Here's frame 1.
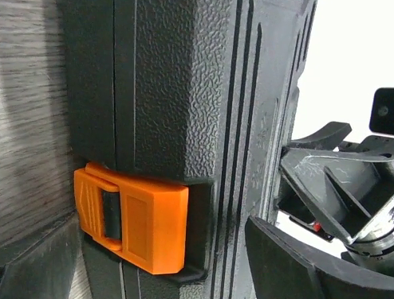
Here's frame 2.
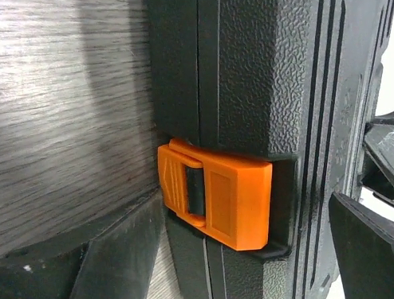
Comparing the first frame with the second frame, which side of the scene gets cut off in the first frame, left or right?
left
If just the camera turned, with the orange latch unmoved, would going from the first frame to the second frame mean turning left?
yes
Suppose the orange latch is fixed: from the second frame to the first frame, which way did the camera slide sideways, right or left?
right
